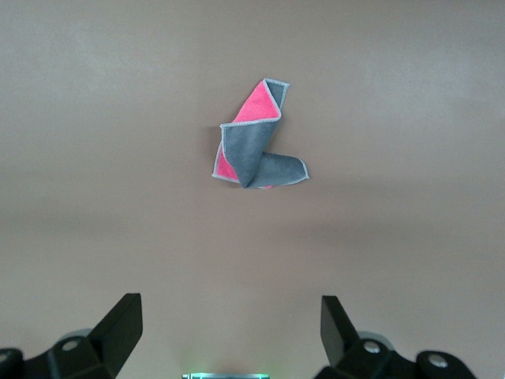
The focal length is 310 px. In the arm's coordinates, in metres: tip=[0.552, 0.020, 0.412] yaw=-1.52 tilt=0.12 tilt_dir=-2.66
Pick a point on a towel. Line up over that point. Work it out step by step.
Towel: at (245, 163)
Going straight down, the gripper lands at: (234, 173)
Gap right in the image ≈ 0.018 m
Gap up in the image ≈ 0.023 m
Image right, in the arm's axes = (cos(yaw), sin(yaw)) = (cos(-1.52), sin(-1.52)) = (0.051, -0.999)
Image up, in the arm's axes = (-sin(yaw), cos(yaw)) = (0.999, 0.051)
Move = gap right * image right + gap up * image up = 0.018 * (0.051, -0.999) + 0.023 * (0.999, 0.051) = (0.024, -0.017) m
New position = tip + move = (0.552, 0.020) + (0.024, -0.017) = (0.576, 0.003) m
Distance to move = sqrt(0.024^2 + (-0.017)^2) = 0.029 m
Lined up to begin with (within 0.02 m)? 0.029 >= 0.02, so no
